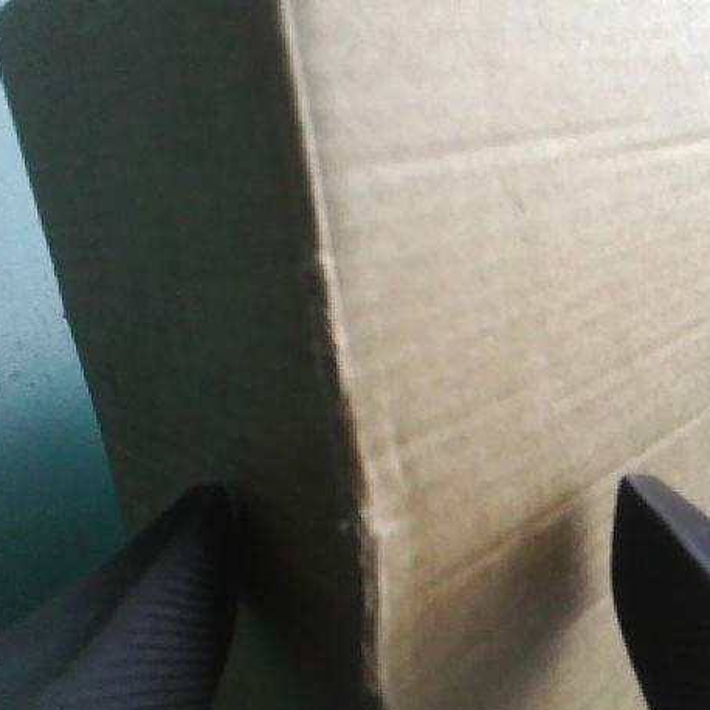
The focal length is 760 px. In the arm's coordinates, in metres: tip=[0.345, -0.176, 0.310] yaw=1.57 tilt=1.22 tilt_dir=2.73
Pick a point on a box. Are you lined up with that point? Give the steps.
Box: pixel (396, 256)
Where the gripper would land if lowered straight down: (428, 534)
Offset right in the picture ≈ -0.035 m
Offset up in the picture ≈ 0.018 m
Picture right, in the arm's axes = (cos(yaw), sin(yaw)) = (cos(1.57), sin(1.57)) = (0.001, 1.000)
Picture up, in the arm's axes = (-sin(yaw), cos(yaw)) = (-1.000, 0.001)
Move = offset right * picture right + offset up * picture up = -0.035 * (0.001, 1.000) + 0.018 * (-1.000, 0.001) = (-0.018, -0.035) m
Goal = tip + move = (0.345, -0.176) + (-0.018, -0.035) = (0.327, -0.211) m
Distance to move = sqrt((-0.018)^2 + (-0.035)^2) = 0.039 m
Lined up (within 0.02 m)? 0.039 >= 0.02, so no
